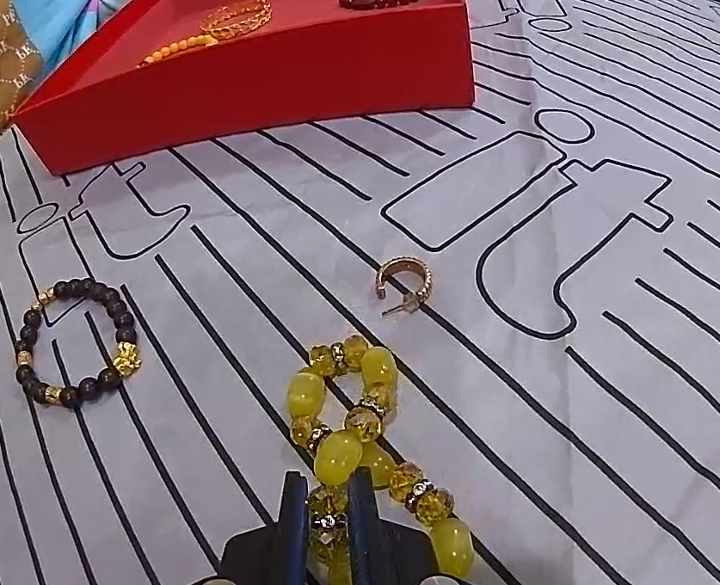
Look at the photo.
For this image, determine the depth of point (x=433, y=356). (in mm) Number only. 150
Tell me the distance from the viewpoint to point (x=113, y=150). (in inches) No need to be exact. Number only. 10
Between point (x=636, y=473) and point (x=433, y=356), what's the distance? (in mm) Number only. 65
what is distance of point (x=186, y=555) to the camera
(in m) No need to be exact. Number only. 0.13
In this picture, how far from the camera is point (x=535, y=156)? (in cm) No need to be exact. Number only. 20
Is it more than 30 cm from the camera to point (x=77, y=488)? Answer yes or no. no
